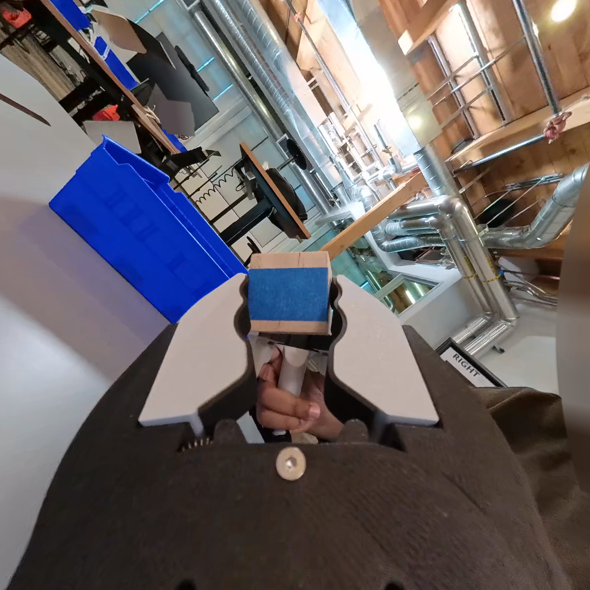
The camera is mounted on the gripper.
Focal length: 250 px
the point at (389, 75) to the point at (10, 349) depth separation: 2.0 meters.
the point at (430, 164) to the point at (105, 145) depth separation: 2.2 meters.
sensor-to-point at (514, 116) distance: 2.3 meters.
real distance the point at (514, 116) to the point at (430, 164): 0.8 meters.
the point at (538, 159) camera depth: 2.4 meters.
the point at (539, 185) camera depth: 2.5 meters.
